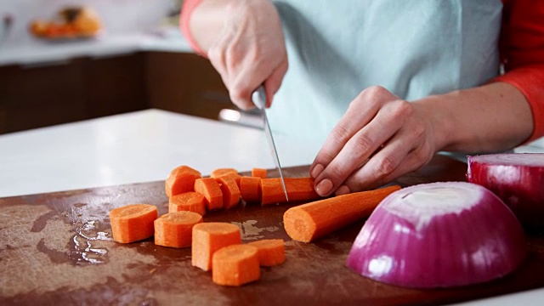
**Where along the depth axis is the sliced carrot round located at (176,229), counting from the camera?**
~0.598m

**Where along the depth axis is the knife, counting from the camera?**
~0.717m

**Where along the depth axis is the spot at pixel (122,240), counting from the camera?**
~0.611m

**Where along the depth axis is the red onion located at (439,238), counting from the camera?**
~0.534m

